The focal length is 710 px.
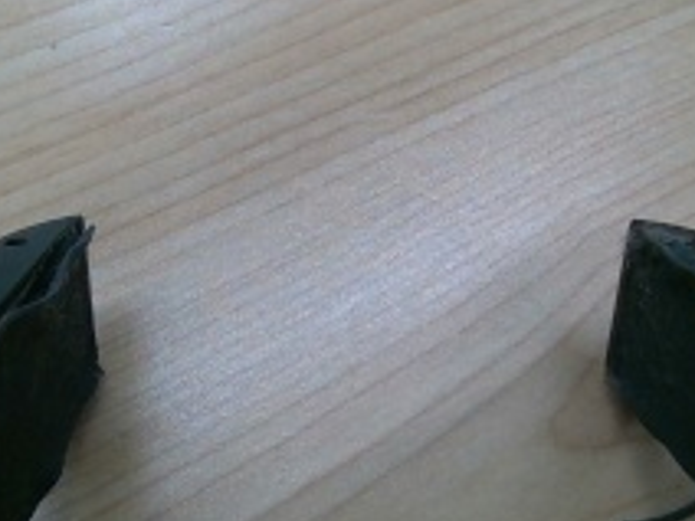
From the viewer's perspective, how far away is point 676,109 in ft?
0.436

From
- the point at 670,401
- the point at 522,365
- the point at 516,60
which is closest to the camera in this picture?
the point at 670,401

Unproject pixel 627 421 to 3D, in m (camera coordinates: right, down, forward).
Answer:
(0.040, 0.023, 0.108)

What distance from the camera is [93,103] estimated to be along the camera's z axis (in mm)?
125

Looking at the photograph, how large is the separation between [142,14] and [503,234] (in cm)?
8.0

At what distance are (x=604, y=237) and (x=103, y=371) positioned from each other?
83 mm

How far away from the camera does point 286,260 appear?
115 millimetres

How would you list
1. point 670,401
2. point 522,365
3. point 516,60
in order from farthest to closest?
point 516,60, point 522,365, point 670,401

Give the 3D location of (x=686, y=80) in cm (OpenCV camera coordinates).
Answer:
(6.2, -3.3, 13.6)

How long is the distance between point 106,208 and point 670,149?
9.8 centimetres

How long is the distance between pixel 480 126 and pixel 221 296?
0.181ft

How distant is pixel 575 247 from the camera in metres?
0.119

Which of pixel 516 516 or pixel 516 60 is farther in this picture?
pixel 516 60

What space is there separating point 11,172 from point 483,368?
3.33 inches

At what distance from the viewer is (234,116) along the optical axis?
126 mm

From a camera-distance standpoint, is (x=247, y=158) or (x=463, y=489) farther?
(x=247, y=158)

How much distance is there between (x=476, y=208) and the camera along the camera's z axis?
0.121m

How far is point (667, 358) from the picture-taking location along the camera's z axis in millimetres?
85

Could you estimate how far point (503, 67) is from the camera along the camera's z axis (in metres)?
0.135

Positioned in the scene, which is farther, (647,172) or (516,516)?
(647,172)

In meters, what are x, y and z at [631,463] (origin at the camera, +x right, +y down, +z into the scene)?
(0.040, 0.029, 0.105)

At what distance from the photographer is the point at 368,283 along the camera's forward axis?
114 mm
